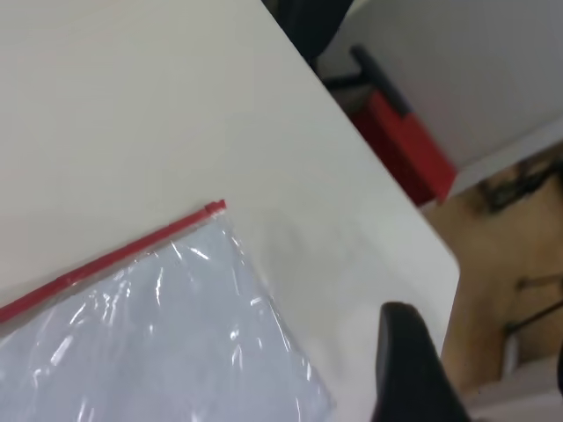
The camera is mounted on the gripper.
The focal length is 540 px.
What depth would a depth sensor at the camera report for the surface at (497, 104)? -> Approximately 138 cm.
In this picture, how far from the camera is the surface at (493, 251)? -> Approximately 291 cm.
Of the surface at (474, 367) and the bag near (216, 208), which has the smaller depth? -> The bag near (216, 208).
Need depth of the surface at (416, 122) from the camera. -> Approximately 157 cm.
Is distance camera to the surface at (529, 294) smaller than 610 cm? -> Yes.
Report the point-to-point distance between the surface at (493, 251) and the bag near (216, 208). -> Approximately 264 cm.
Give me the depth of the surface at (487, 372). -> Approximately 224 cm.
Is the surface at (86, 314) less than 20 cm out from the lens? -> No.
